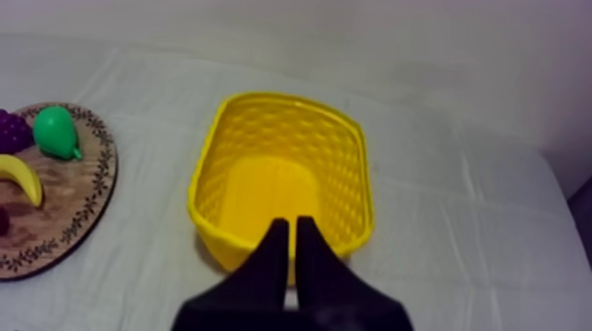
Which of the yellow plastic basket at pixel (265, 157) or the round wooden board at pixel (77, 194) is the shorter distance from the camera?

round wooden board

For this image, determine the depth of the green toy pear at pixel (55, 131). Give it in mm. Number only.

369

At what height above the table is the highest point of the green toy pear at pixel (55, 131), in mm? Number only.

59

